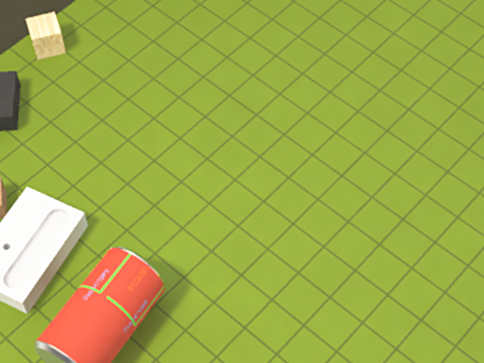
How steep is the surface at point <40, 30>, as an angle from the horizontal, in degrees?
1
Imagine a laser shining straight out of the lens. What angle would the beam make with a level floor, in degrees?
56
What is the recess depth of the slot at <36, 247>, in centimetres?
0.7
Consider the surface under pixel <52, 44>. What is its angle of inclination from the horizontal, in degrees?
90
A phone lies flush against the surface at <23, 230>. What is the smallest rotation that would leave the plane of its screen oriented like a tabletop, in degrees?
0
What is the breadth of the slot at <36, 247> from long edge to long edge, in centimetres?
2.3
